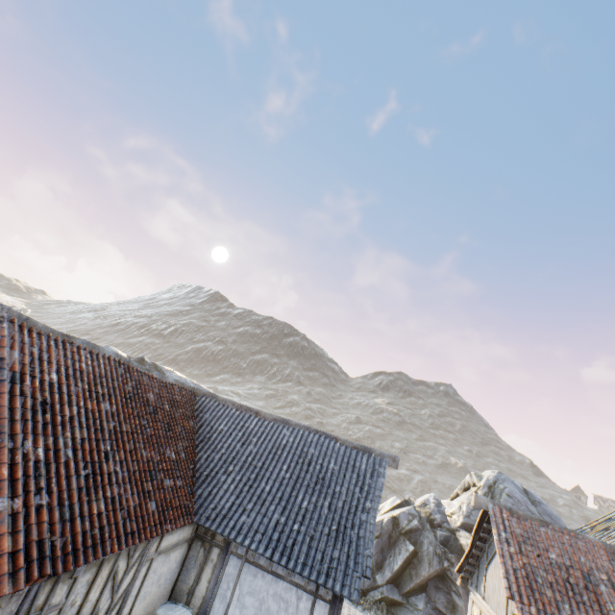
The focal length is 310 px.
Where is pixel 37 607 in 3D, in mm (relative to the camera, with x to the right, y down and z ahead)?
(-3756, 4185, 4285)

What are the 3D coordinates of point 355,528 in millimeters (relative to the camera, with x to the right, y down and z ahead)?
(1231, 5734, 7961)

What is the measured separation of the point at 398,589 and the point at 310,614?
987cm

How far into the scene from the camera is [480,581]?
32.3ft

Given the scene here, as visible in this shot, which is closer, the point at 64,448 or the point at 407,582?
the point at 64,448

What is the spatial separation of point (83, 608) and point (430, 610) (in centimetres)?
1493

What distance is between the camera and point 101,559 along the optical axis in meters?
5.24

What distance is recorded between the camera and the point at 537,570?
809cm

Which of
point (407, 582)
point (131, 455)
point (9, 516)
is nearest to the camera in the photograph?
point (9, 516)

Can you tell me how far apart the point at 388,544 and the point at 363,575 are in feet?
35.2

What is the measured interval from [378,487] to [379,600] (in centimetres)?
937

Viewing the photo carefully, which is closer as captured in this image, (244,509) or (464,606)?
(244,509)

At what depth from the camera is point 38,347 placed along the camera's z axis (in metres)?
5.92

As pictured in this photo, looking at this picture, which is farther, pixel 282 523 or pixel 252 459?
pixel 252 459

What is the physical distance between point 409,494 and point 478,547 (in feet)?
143

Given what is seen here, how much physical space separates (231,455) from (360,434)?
64.8 meters

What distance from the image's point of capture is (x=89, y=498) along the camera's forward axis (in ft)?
17.4

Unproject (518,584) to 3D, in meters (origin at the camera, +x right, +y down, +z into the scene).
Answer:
(5.31, 6.98, 7.74)

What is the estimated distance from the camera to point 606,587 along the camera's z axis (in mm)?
7891

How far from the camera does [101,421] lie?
647cm

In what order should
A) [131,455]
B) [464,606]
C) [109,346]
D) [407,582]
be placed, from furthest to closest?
[109,346]
[407,582]
[464,606]
[131,455]

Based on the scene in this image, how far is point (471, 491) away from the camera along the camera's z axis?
54.4 ft

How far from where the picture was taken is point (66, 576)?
4629mm
